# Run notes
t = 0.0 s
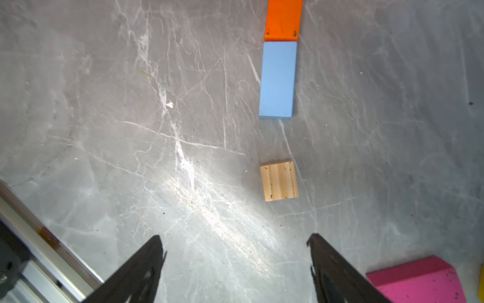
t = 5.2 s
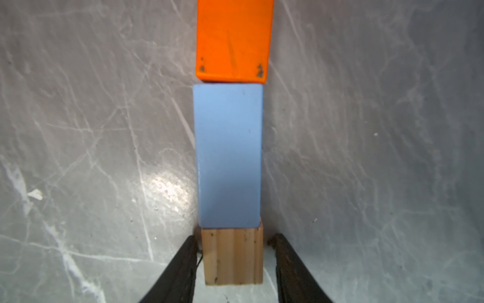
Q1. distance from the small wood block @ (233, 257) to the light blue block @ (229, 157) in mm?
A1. 46

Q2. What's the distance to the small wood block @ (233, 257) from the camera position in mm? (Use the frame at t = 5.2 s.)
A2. 82

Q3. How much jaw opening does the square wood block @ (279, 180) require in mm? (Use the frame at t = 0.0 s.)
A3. 29

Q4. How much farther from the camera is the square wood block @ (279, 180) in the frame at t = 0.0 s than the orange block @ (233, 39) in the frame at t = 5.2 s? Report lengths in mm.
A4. 83

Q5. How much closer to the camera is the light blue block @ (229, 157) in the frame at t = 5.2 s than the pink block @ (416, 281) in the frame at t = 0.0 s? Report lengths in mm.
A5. 65

